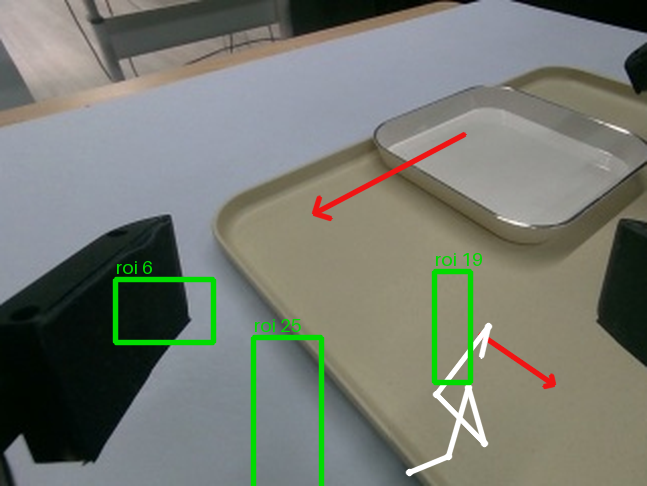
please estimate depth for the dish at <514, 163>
30.7 centimetres
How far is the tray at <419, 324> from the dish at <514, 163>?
16.6 centimetres
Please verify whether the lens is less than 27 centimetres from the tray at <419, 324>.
Yes
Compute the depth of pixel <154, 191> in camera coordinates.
31.3 centimetres
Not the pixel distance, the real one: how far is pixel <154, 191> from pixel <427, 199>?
18.6 centimetres
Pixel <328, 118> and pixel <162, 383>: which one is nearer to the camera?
Pixel <162, 383>
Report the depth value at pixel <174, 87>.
45.0 centimetres
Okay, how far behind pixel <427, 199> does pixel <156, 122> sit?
10.9 centimetres
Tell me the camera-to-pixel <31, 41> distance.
242.3 centimetres
